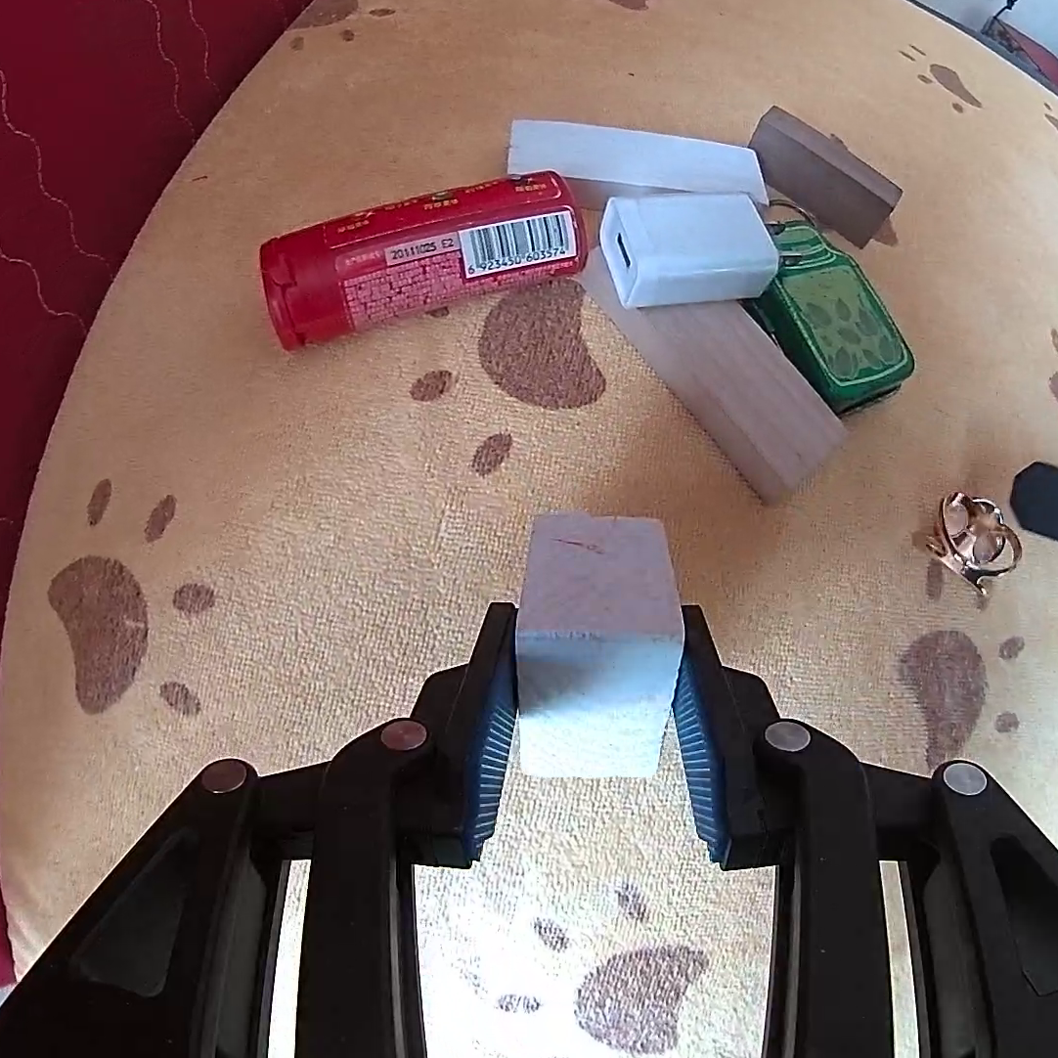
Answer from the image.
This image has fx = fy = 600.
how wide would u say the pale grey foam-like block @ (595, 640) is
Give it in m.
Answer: 0.029
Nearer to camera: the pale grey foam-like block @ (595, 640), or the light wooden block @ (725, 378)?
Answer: pale grey foam-like block
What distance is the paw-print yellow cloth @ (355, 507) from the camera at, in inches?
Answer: 5.9
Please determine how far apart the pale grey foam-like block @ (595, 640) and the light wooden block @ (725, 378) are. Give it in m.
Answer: 0.089
